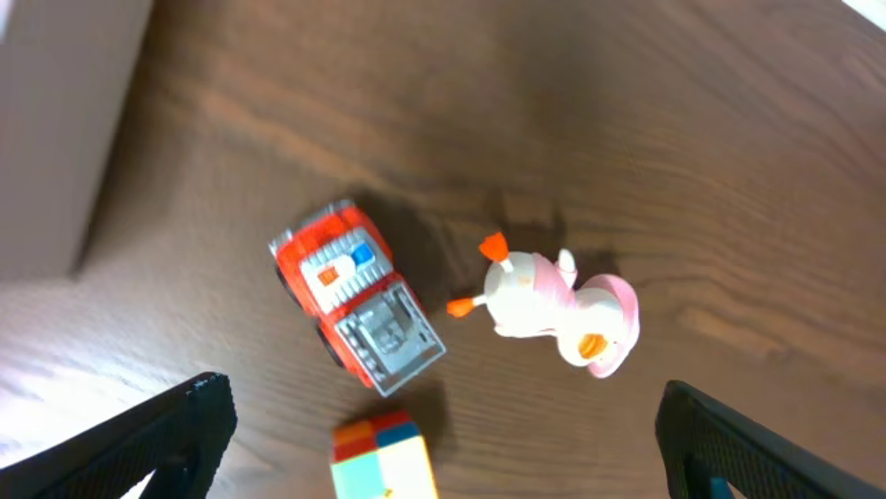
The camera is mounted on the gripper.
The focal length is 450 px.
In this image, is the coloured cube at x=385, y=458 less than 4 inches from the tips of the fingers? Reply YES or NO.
NO
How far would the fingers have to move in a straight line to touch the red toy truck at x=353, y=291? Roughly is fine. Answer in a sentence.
It measures 5 inches.
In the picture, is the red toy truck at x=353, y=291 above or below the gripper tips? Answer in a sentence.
The red toy truck at x=353, y=291 appears above the gripper tips in the picture.
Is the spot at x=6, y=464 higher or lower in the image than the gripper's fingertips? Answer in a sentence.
In the image, the spot at x=6, y=464 appears lower than the gripper's fingertips.
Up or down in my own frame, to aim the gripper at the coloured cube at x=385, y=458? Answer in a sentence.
It's down in the gripper's frame.
